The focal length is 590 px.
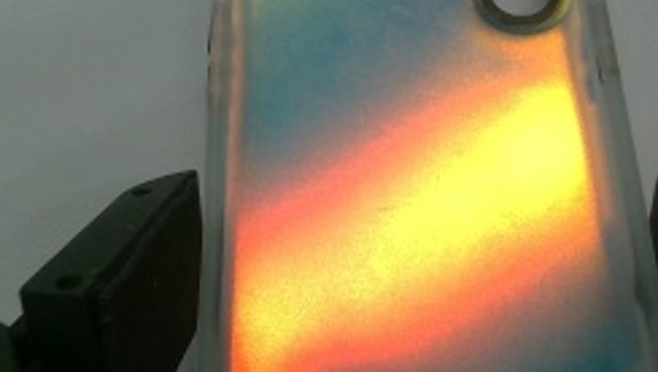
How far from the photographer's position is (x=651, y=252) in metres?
0.086

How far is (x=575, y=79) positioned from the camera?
0.094 meters

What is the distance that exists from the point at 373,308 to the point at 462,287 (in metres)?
0.013

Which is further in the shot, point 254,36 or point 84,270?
point 254,36

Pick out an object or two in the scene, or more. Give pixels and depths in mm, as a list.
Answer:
- iridescent phone case (427,254): 87 mm

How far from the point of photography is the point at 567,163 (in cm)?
8.9

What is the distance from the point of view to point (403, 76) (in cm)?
9.7

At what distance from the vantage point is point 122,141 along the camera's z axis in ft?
0.389

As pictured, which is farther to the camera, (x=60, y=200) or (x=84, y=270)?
(x=60, y=200)

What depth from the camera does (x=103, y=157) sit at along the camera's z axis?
4.63 inches

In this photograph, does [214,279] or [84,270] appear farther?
[214,279]

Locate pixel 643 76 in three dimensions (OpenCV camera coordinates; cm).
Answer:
(6.4, -2.2, 11.6)

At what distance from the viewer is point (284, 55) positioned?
0.329ft

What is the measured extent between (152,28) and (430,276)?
8.1 cm

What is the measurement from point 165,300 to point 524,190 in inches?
2.15

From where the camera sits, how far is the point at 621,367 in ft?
0.262

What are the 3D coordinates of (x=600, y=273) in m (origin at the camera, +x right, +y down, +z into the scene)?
(0.040, 0.013, 0.084)

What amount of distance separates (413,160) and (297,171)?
18 millimetres
